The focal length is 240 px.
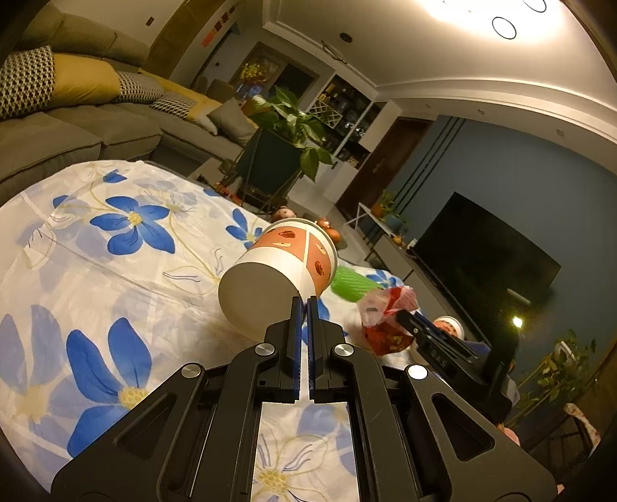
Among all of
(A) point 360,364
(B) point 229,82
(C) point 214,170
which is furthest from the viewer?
(B) point 229,82

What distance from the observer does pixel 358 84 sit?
396.9 centimetres

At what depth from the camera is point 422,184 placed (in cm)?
282.0

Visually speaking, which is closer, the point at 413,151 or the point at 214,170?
the point at 214,170

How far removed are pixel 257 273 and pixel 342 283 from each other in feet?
0.88

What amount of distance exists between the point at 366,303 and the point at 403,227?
9.019 feet

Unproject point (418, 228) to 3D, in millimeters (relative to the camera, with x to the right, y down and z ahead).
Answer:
(1320, -268, 2620)

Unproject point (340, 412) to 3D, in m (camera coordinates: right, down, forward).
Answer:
(0.030, 0.152, 0.185)

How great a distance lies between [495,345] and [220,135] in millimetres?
1956

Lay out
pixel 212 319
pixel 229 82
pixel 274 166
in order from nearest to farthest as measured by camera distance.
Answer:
pixel 212 319, pixel 274 166, pixel 229 82

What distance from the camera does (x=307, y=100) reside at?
13.639 ft

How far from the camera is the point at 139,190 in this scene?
0.23m

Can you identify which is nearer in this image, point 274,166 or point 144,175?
point 144,175

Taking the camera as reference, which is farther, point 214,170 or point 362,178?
point 362,178

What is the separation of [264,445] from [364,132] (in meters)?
4.89

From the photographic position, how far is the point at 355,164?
447.1 centimetres

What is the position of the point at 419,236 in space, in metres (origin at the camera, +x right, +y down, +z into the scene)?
(1.303, -0.171, 2.560)

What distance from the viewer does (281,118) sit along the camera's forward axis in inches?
19.23

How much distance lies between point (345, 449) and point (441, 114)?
4.12m

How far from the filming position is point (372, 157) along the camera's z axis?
4205mm

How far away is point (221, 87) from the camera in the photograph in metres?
2.16

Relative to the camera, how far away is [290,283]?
0.391ft

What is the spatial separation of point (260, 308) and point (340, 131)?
5133 mm
